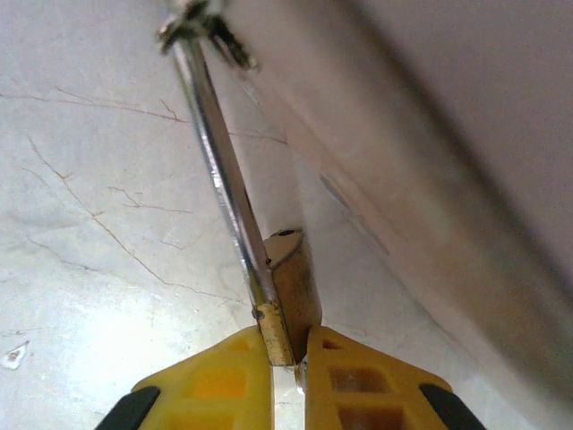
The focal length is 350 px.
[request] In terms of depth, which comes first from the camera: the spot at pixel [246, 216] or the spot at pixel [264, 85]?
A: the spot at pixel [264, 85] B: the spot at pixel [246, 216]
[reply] B
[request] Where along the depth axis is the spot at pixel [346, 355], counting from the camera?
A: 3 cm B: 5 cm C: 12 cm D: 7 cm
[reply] D
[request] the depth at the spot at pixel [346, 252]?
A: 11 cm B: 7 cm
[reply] A
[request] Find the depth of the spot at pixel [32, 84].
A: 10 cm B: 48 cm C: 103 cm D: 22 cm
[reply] A
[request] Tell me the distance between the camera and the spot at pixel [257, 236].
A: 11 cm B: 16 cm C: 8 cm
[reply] C
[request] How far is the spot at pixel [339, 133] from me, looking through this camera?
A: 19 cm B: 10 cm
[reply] B
